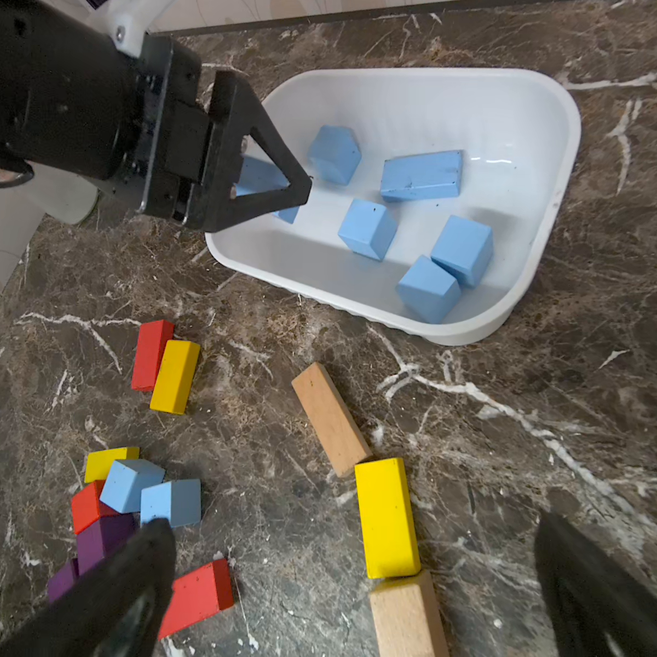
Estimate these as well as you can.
Where does the purple cube at [109, 532] sit laterally compared with the fingertips?
Something like 7.7 inches left.
Should the end effector go left or right so it's aligned with the yellow block at [390, 541]?
My answer: right.
Lateral offset direction of the red block at [203, 598] relative to the TCP: left or right?
Left!
how much further does the gripper need to advance to be level with the yellow block at [390, 541]
Approx. 3.2 inches.
